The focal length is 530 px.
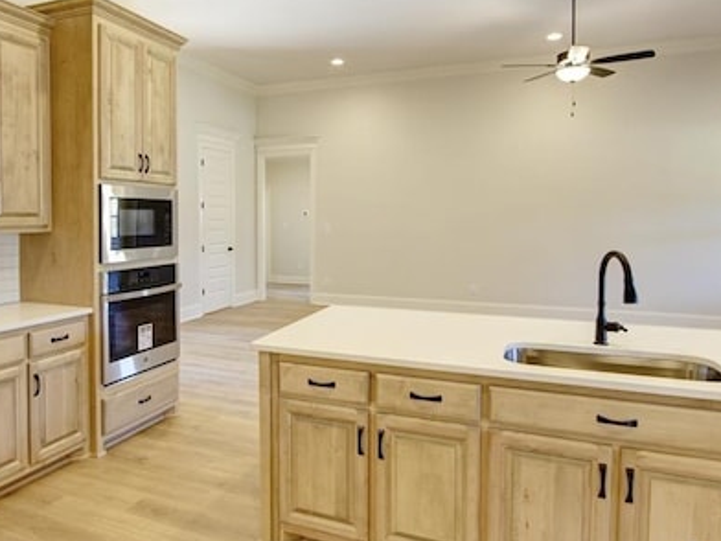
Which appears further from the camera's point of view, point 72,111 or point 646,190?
point 646,190

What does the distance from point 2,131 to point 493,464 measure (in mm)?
2886

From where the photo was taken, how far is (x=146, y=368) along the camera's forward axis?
340 cm

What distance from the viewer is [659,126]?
6.67 metres

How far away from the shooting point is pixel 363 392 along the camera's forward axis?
82.7 inches

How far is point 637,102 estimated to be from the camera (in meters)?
6.69

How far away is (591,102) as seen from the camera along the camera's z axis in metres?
6.83

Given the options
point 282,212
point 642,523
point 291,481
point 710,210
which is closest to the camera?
point 642,523

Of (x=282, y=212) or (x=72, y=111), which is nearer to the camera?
(x=72, y=111)

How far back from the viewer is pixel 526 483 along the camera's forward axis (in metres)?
1.98

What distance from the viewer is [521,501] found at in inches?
78.3

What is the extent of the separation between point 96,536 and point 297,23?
494cm

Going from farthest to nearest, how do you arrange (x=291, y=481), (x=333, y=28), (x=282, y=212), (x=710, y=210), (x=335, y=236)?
(x=282, y=212) > (x=335, y=236) > (x=710, y=210) > (x=333, y=28) > (x=291, y=481)

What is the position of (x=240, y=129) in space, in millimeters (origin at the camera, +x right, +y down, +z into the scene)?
(-1862, -2150, 7724)

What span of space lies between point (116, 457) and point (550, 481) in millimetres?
2431

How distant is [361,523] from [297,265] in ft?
28.8

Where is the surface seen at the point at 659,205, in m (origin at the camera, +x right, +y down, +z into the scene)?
(3.53, -0.81, 6.77)

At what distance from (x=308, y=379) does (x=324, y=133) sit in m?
6.27

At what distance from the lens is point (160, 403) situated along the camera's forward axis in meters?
3.57

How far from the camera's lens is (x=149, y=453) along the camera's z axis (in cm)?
316

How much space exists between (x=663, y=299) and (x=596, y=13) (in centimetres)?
347

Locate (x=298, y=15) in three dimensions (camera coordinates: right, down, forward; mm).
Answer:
(-650, -2623, 5200)

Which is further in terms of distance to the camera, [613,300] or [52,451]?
[613,300]
